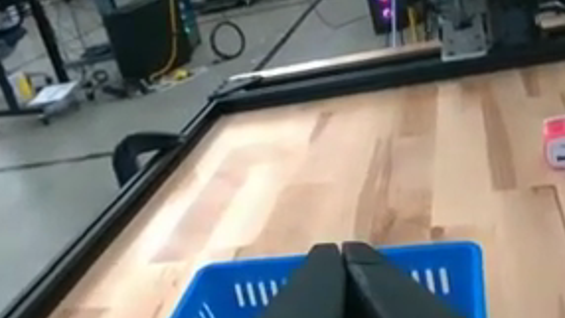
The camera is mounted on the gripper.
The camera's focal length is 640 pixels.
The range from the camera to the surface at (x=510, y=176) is 19 inches.
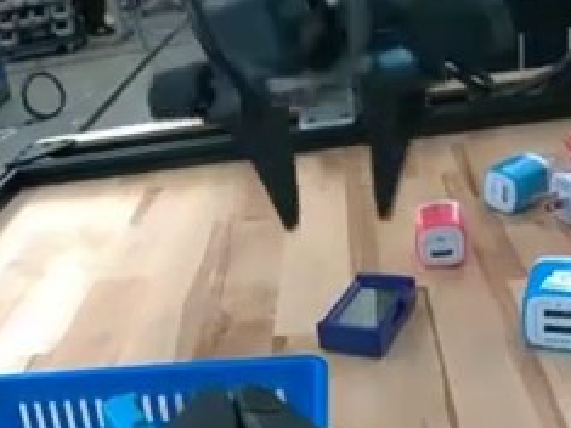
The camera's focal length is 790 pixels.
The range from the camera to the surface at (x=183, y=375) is 12 inches.
